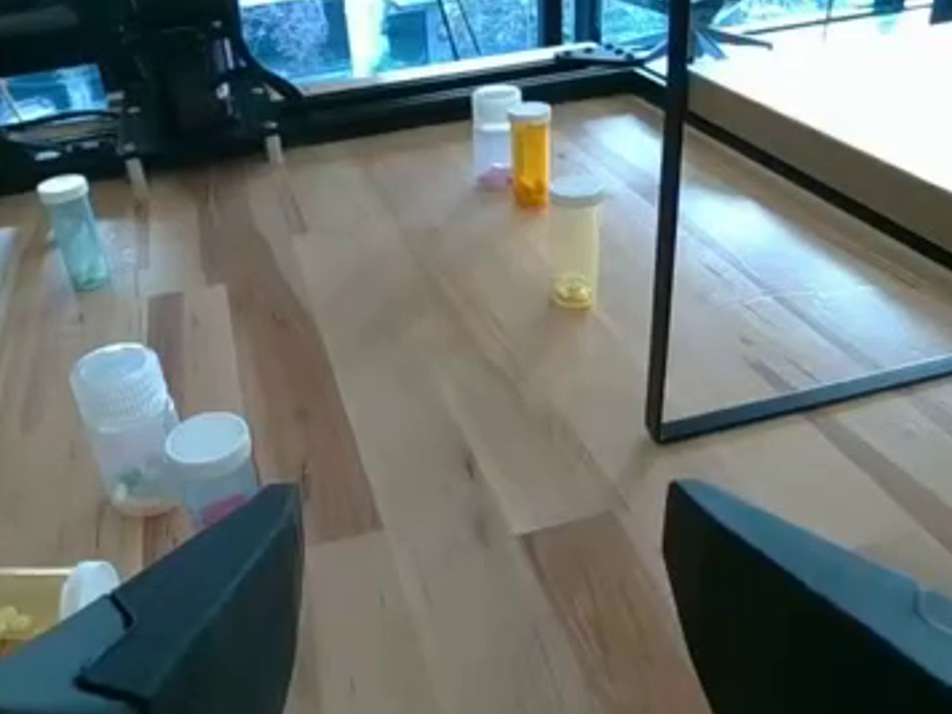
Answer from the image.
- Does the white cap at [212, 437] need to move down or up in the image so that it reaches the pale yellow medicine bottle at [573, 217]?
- up
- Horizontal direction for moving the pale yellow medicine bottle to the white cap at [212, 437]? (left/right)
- left
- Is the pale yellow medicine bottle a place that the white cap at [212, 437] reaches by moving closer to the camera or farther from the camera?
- farther
